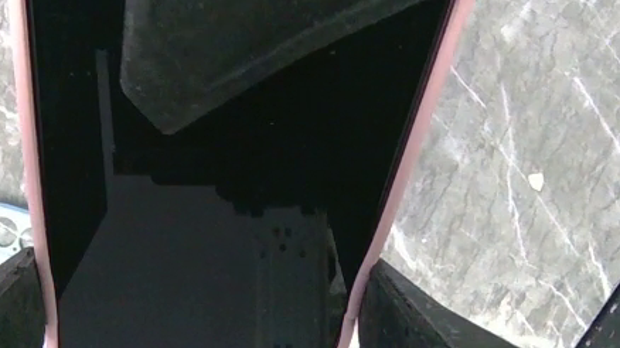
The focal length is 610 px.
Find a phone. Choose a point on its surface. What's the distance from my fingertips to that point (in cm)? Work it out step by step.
Where the fingertips would meet: at (211, 268), depth ≈ 14.9 cm
Phone: at (210, 227), depth ≈ 13.0 cm
Ahead = object depth - fingertip depth = 13.0 - 14.9 = -1.9 cm
Right of the fingertips ≈ 0.1 cm
Down from the fingertips ≈ -1.1 cm
Total distance = sqrt(ahead^2 + right^2 + down^2) = sqrt((-1.9)^2 + 0.1^2 + (-1.1)^2) = 2.2 cm
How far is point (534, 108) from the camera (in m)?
0.325
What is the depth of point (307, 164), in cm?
12.1
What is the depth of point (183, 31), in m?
0.093
